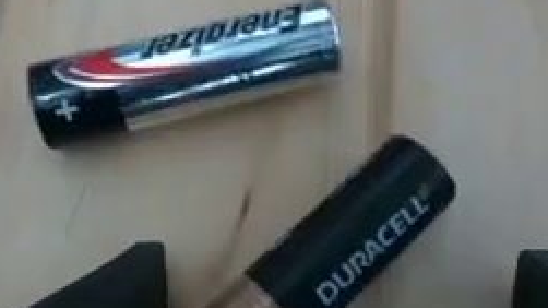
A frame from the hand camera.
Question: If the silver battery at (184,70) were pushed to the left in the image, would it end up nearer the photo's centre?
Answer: no

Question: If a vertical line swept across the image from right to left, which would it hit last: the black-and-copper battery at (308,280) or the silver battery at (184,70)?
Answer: the silver battery

